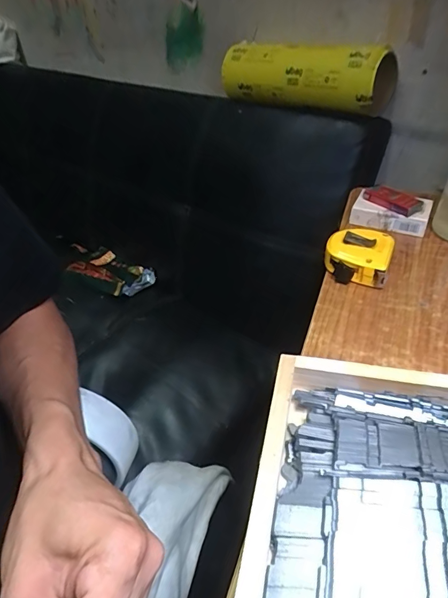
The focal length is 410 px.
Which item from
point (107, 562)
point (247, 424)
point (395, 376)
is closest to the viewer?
point (107, 562)

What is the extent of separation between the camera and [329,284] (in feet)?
1.411

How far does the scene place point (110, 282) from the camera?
103.1 centimetres

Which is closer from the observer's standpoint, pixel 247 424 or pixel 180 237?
pixel 247 424

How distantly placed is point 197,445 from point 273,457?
0.473 meters

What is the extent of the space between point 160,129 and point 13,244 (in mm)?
796

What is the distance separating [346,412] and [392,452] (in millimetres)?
39

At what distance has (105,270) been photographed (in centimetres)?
107.8

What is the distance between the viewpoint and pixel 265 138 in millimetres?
829

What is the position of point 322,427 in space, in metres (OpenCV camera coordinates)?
(0.067, 0.088, 0.272)

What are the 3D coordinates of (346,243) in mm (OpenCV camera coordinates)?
(130, -58, 431)

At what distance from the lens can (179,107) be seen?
1.012 metres

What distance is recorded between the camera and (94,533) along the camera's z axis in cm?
21.0

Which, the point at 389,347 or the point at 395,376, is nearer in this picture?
the point at 395,376

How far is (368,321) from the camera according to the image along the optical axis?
379mm

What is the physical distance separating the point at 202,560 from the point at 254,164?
734 millimetres

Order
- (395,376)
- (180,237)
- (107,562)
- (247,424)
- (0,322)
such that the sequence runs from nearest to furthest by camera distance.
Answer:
(107,562) → (395,376) → (0,322) → (247,424) → (180,237)

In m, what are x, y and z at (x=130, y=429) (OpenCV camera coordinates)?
(-0.109, 0.153, 0.475)

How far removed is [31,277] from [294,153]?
584 millimetres

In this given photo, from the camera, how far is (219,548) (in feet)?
1.395

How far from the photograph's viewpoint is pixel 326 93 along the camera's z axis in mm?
727

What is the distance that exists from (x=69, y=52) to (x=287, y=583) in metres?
1.569

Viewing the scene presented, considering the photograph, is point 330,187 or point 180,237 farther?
point 180,237
